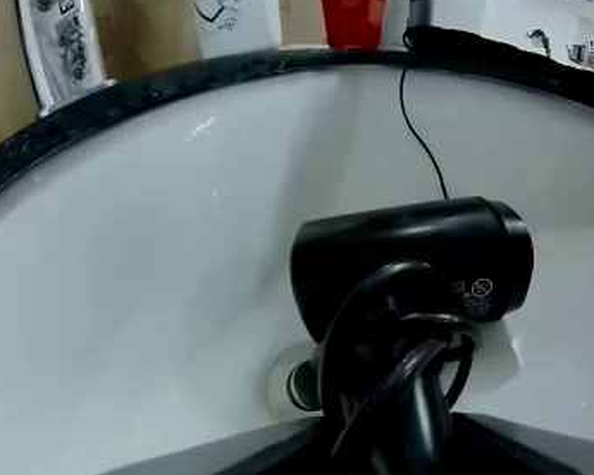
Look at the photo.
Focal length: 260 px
Measure the straight-line distance from the surface at (374, 203) to the surface at (567, 128).
Answer:
17.4 centimeters
From the camera, how far is the surface at (367, 231)?
Answer:
11.2 centimeters
The surface at (367, 231) is how far from the surface at (317, 185)?
Answer:
10.3 centimeters
ok so the surface at (567, 128) and the surface at (503, 396), which one is further away from the camera in this shot
Answer:
The surface at (567, 128)
